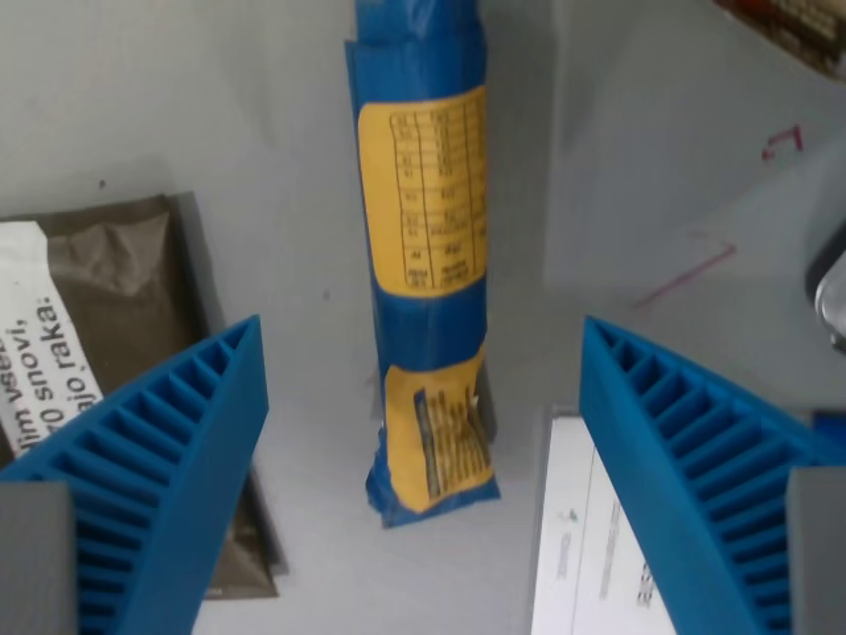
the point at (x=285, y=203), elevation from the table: 0 centimetres
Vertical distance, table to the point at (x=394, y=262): 3 centimetres
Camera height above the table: 23 centimetres
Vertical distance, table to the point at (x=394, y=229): 3 centimetres
